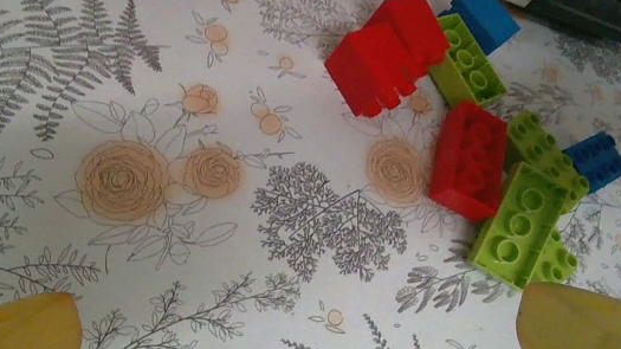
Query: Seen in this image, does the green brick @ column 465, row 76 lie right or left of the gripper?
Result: Right
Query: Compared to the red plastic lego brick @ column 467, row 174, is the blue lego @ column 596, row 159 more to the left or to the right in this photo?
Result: Right
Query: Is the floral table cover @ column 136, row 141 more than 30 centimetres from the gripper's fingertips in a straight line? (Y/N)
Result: N
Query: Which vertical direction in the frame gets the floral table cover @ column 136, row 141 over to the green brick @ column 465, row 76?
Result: Up
